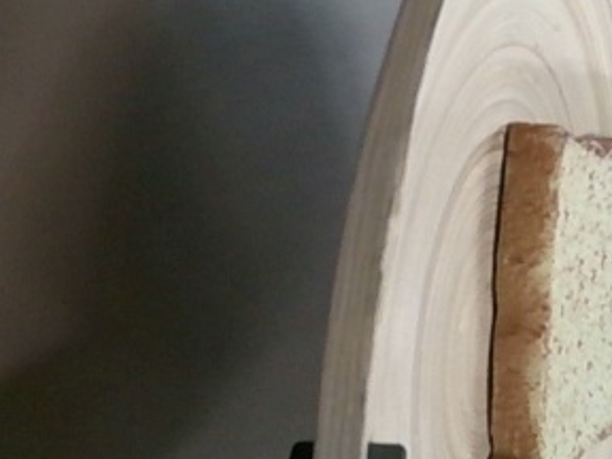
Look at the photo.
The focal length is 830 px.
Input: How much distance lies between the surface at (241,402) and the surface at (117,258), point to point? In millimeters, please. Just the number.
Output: 76
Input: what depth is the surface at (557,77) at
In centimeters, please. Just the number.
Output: 25.3
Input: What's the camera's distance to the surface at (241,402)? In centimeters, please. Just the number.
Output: 25.9
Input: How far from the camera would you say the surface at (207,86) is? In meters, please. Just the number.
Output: 0.229
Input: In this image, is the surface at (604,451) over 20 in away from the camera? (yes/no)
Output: no
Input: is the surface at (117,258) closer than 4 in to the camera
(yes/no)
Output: no
